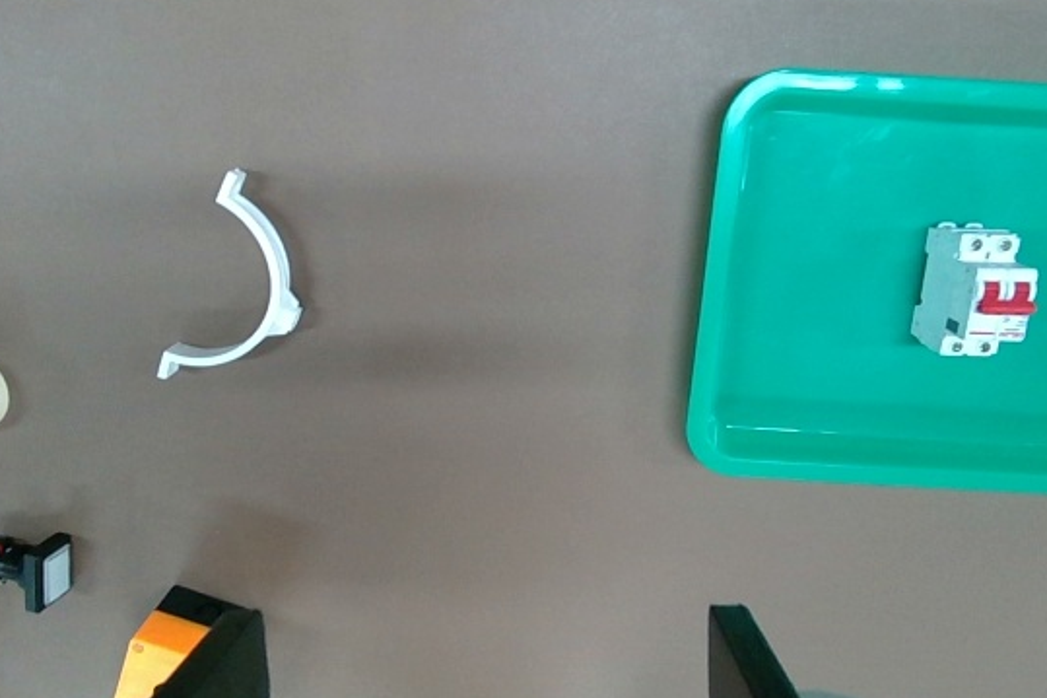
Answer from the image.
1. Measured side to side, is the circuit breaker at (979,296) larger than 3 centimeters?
yes
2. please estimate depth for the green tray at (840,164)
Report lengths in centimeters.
47.7 centimeters
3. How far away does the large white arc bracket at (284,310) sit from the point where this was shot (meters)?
0.496 meters
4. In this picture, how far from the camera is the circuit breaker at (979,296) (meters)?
0.432 meters
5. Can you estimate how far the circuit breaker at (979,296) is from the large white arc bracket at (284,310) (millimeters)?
428 millimeters
